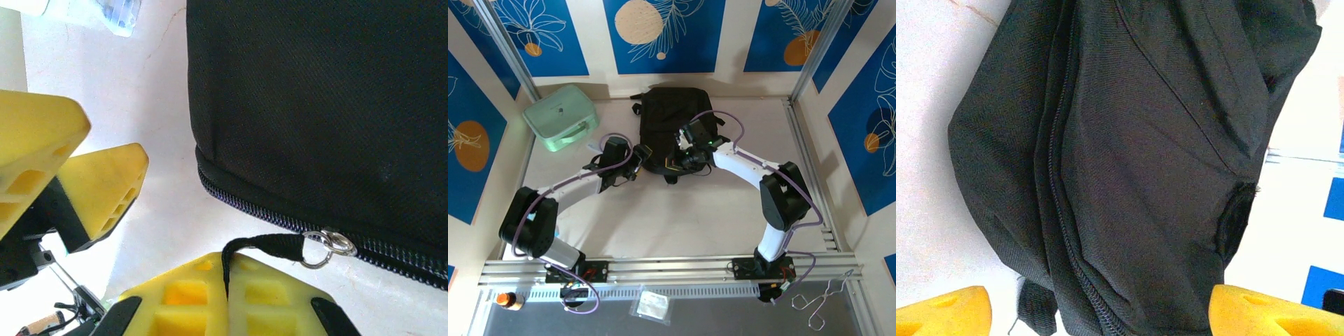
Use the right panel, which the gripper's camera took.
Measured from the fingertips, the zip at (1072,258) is 6.6 cm away.
